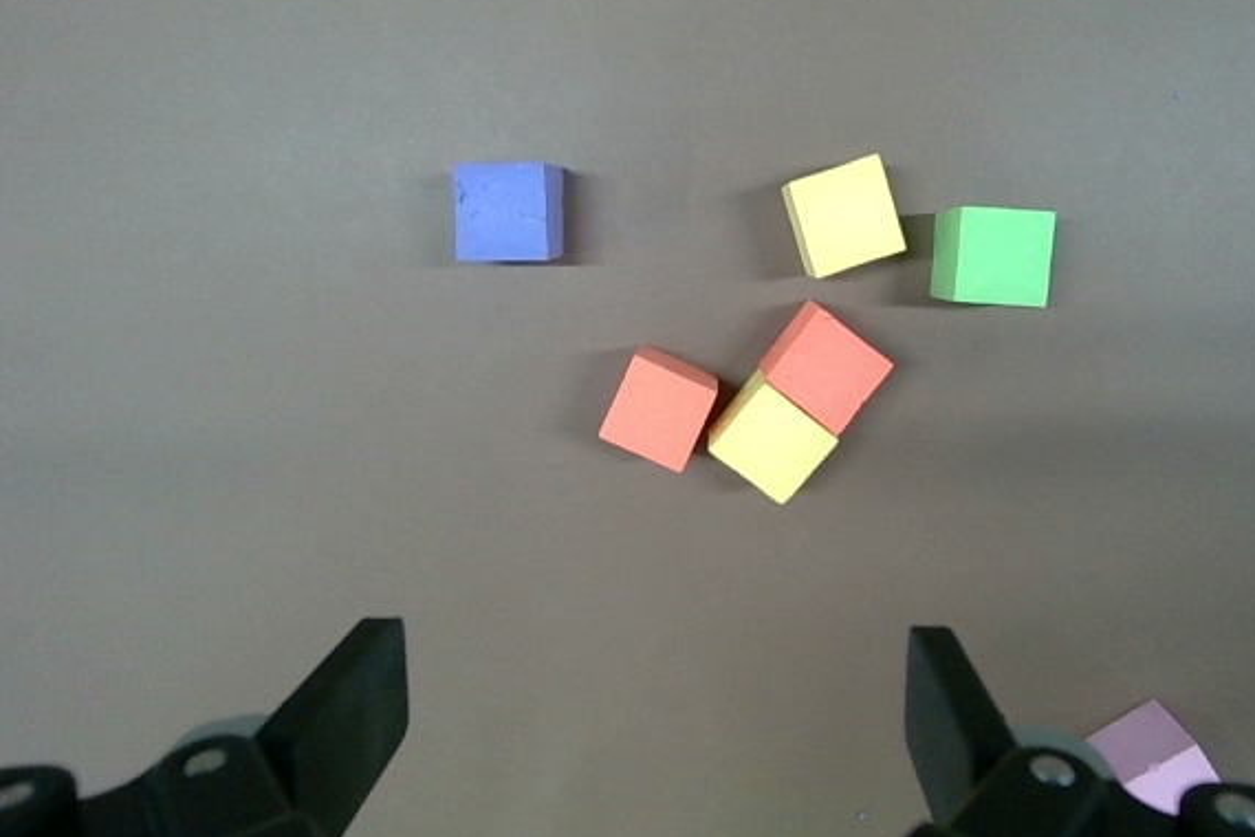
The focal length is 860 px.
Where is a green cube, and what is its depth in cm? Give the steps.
Pixel: (991, 249)
Opposite edges: (935, 252), (1052, 260)
Size in the image = sqrt((1052 - 935)^2 + (260 - 252)^2) = 117 px
Physical size ≈ 7.4 cm
Depth = focal length * physical size / size in the image = 860 * 7.4 / 117 = 54.4 cm
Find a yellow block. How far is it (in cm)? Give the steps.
Pixel: (844, 216)
Opposite edges: (793, 232), (892, 201)
Size in the image = sqrt((892 - 793)^2 + (232 - 201)^2) = 104 px
Physical size ≈ 6.5 cm
Depth = focal length * physical size / size in the image = 860 * 6.5 / 104 = 53.8 cm
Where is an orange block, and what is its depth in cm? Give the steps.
Pixel: (663, 404)
Opposite edges: (620, 389), (704, 428)
Size in the image = sqrt((704 - 620)^2 + (428 - 389)^2) = 93 px
Physical size ≈ 6.0 cm
Depth = focal length * physical size / size in the image = 860 * 6.0 / 93 = 55.5 cm
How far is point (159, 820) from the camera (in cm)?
9.7
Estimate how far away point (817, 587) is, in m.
0.638
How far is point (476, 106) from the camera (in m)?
0.589
